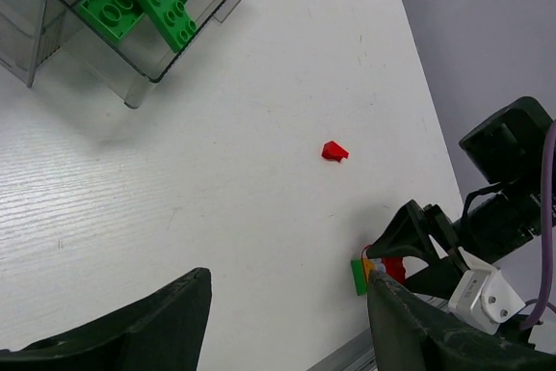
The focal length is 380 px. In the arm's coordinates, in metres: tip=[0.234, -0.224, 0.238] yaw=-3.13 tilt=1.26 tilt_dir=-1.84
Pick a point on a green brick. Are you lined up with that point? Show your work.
Green brick: at (174, 21)
Going straight down, the gripper lands at: (120, 308)
Gap right in the picture ≈ -0.012 m (measured parallel to the ground, though from here the point appears right of the landing spot)
Gap up in the picture ≈ 0.220 m
Picture right, in the arm's axes = (cos(yaw), sin(yaw)) = (cos(-3.13), sin(-3.13)) = (-1.000, -0.012)
Picture up, in the arm's axes = (-sin(yaw), cos(yaw)) = (0.012, -1.000)
Move = gap right × picture right + gap up × picture up = -0.012 × (-1.000, -0.012) + 0.220 × (0.012, -1.000) = (0.015, -0.220) m
Target = tip + move = (0.234, -0.224) + (0.015, -0.220) = (0.249, -0.444) m
Length of the move = √(0.015² + (-0.220)²) = 0.221 m
Lined up (within 0.02 m)? 0.221 ≥ 0.02, so no
